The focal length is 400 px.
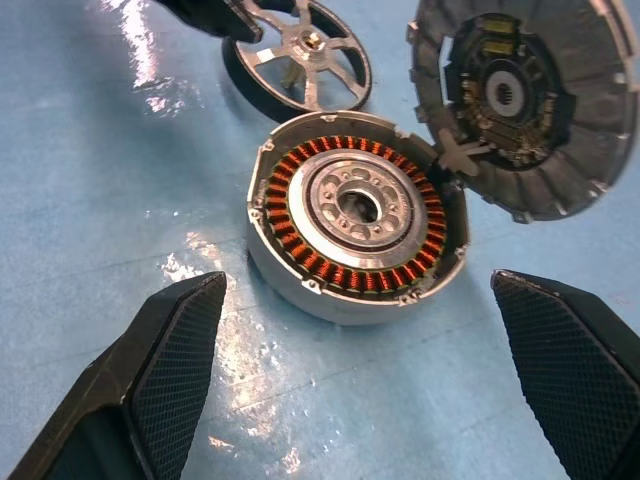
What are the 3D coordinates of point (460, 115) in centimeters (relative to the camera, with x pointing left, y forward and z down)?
(-5.9, 16.0, -5.1)

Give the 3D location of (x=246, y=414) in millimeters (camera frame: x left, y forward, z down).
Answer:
(26, 147, 65)

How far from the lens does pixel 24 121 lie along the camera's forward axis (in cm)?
18.8

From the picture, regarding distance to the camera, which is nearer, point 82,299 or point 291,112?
point 82,299

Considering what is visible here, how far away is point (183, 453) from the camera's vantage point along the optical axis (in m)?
0.076

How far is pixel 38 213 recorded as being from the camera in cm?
16.7

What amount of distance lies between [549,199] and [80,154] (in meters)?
0.200

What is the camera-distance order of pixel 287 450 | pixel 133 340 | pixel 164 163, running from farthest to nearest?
pixel 164 163
pixel 287 450
pixel 133 340

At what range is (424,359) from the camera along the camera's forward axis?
171 mm

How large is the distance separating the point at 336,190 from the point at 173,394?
0.373ft

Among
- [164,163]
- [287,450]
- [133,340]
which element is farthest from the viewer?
[164,163]

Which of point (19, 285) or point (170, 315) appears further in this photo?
point (19, 285)

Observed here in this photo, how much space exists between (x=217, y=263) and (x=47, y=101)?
123 mm

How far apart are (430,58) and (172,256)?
5.27 inches

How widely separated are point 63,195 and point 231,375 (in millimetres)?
109

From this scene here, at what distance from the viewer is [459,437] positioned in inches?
6.23

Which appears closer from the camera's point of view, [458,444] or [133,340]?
[133,340]

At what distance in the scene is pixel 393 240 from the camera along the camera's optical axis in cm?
16.2

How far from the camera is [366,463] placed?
14.7cm

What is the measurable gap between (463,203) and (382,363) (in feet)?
0.257

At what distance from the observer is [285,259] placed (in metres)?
0.151

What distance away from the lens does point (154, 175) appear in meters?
0.188

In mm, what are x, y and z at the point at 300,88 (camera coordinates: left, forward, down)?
(9, 231, -89)
